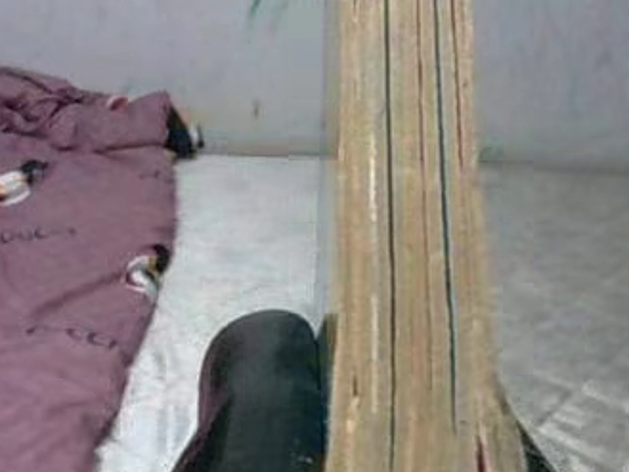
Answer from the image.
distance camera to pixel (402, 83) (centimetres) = 7.9
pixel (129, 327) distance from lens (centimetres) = 81.6
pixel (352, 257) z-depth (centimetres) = 6.8
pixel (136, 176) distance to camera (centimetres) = 117.2
